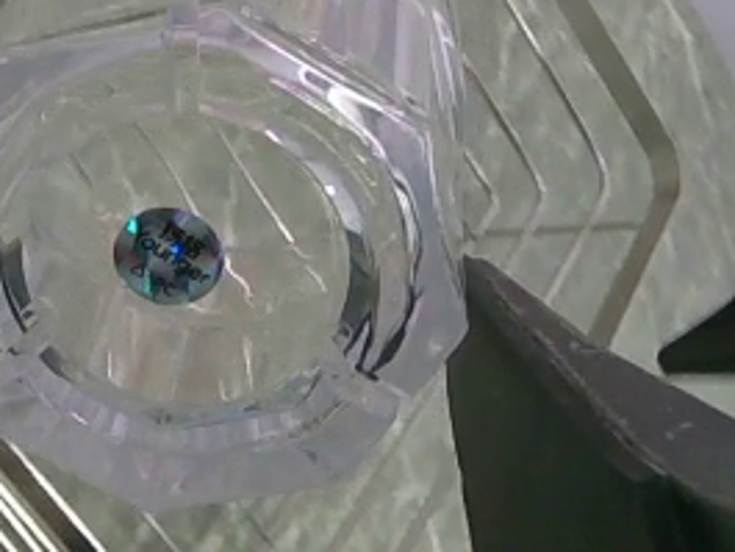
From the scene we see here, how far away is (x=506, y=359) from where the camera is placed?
4.47 inches

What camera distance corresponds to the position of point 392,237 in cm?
13.0

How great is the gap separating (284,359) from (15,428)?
0.04m

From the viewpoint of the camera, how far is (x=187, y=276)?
0.438 feet

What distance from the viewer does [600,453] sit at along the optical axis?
0.281ft

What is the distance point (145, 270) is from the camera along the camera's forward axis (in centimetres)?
13.3

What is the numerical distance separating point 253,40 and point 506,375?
46mm

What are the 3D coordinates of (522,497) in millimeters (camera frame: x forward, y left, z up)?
(109, -14, -21)

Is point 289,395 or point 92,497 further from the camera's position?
point 92,497

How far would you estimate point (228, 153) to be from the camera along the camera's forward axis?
0.13 metres

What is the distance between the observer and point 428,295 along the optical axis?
0.435ft

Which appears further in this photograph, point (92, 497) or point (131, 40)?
point (92, 497)

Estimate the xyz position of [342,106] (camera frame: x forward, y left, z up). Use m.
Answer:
(0.124, 0.003, 0.019)

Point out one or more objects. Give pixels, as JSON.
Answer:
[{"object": "clear glass tumbler", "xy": [203, 170]}]

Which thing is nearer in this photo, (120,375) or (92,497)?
(120,375)

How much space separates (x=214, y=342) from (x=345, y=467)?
0.076 ft

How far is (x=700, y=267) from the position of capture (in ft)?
2.34

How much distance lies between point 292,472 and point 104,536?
0.839 feet
